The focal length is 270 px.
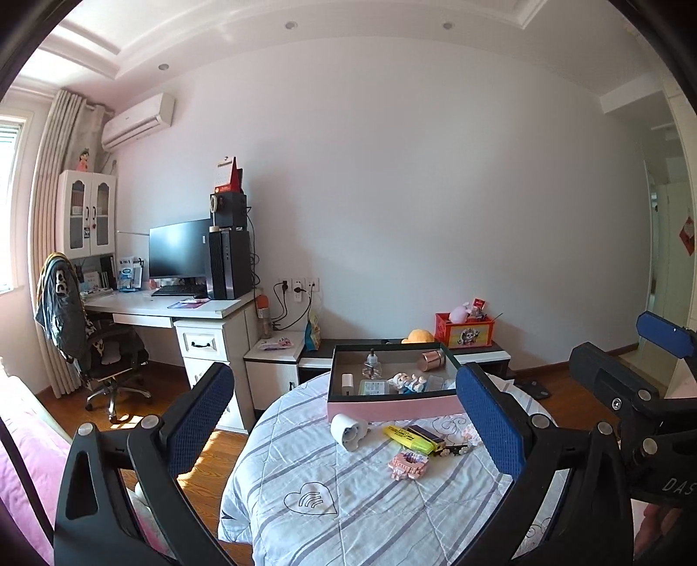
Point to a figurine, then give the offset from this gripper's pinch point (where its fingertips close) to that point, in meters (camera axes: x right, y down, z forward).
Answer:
(407, 382), offset (0.128, 0.153, 0.364)

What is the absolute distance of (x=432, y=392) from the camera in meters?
0.43

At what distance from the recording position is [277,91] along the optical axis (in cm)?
143.1

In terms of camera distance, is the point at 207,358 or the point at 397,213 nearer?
the point at 207,358

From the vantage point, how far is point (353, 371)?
61.4cm

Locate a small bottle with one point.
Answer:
[373,368]

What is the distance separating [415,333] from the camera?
1380 millimetres

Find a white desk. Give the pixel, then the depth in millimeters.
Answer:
(174, 315), 1125 millimeters

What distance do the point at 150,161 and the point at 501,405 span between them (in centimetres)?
239.6

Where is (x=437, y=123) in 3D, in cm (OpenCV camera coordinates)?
(60.9, -105.1, 142.0)

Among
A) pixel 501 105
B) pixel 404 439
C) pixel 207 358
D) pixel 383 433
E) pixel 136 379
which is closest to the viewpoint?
pixel 404 439

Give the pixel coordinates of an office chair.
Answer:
[100,348]

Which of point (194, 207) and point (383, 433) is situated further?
point (194, 207)

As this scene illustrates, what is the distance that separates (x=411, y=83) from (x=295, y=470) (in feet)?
6.61

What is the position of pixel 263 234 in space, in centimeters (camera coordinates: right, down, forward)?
(-48.9, -32.4, 158.1)

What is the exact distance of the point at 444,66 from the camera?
1.32 metres

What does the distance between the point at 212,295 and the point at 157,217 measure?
37.15 inches

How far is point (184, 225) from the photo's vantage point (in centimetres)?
144.7

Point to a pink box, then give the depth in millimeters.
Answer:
(392,409), 431 millimeters

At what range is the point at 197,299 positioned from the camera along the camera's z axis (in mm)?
1325

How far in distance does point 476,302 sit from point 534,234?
0.67 meters

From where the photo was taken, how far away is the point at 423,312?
5.263ft

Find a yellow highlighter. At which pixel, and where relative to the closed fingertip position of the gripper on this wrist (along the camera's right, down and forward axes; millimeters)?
(410, 436), offset (105, 198, 232)
